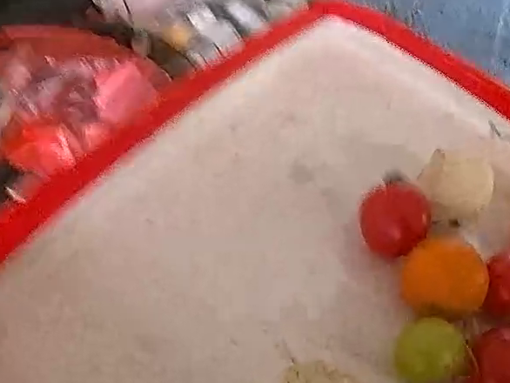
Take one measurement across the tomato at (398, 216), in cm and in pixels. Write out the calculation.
Actual size ≈ 3.2 cm
Edges: (362, 235), (428, 201)
Apparent size = √((428 − 362)² + (235 − 201)²) = 74 px
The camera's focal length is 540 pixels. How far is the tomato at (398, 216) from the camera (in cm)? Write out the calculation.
Distance = focal length × actual size / apparent size = 540 × 3.2 / 74 = 23.4 cm
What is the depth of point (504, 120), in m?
0.31
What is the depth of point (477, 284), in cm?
20.7
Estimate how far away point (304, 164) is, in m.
0.26
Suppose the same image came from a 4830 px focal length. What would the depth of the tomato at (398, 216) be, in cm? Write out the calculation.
Distance = focal length × actual size / apparent size = 4830 × 3.2 / 74 = 208.9 cm
